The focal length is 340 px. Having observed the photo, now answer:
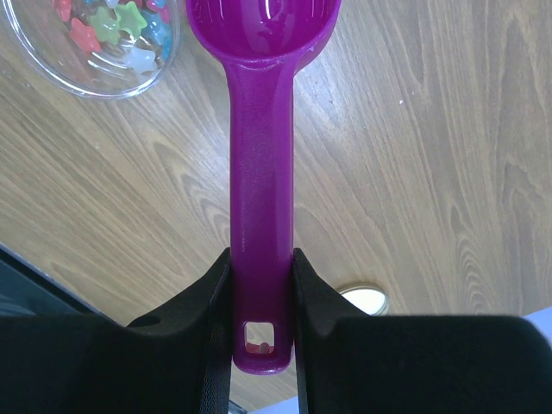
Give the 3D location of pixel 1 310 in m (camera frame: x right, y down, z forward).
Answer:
(-0.297, 0.110, 0.359)

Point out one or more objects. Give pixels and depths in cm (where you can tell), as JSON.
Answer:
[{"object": "magenta scoop", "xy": [261, 129], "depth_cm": 11.5}, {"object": "clear cup", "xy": [129, 78]}]

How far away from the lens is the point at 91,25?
0.21 m

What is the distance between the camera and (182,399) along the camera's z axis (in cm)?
6.4

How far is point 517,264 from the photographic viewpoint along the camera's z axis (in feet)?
1.39

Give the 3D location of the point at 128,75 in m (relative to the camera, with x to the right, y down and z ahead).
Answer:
(-0.106, -0.094, 0.237)

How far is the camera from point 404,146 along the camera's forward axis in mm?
300

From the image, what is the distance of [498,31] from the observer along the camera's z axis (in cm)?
24.9

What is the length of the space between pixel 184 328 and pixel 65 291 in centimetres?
37.0

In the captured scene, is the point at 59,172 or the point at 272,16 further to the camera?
the point at 59,172

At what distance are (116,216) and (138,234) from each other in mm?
27

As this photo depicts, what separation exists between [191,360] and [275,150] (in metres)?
0.07

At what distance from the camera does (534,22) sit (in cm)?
24.9

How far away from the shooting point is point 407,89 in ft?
0.88

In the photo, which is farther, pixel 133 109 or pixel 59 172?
pixel 59 172

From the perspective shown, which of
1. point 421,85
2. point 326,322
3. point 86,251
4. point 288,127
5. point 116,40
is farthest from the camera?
point 86,251

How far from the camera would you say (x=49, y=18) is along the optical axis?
21.2 cm

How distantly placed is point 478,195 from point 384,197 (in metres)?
0.10
